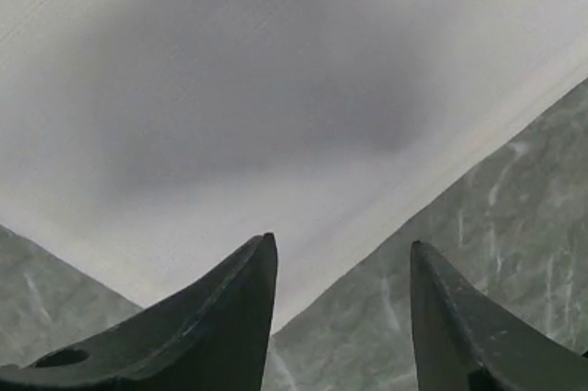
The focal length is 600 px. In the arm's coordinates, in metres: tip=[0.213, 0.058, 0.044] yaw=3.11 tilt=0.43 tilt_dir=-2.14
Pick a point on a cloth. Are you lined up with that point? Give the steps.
Cloth: at (178, 37)
Where the gripper would land: (319, 180)
Offset right in the image ≈ -0.035 m
Offset up in the image ≈ 0.047 m
Image right, in the arm's axes = (cos(yaw), sin(yaw)) = (cos(3.11), sin(3.11)) = (-1.000, 0.032)
Image up, in the arm's axes = (-sin(yaw), cos(yaw)) = (-0.032, -1.000)
Move = offset right * image right + offset up * image up = -0.035 * (-1.000, 0.032) + 0.047 * (-0.032, -1.000) = (0.033, -0.048) m
Target = tip + move = (0.213, 0.058) + (0.033, -0.048) = (0.246, 0.010) m
Length of the move = sqrt(0.033^2 + (-0.048)^2) = 0.058 m
Lined up (within 0.02 m)? 0.058 >= 0.02, so no
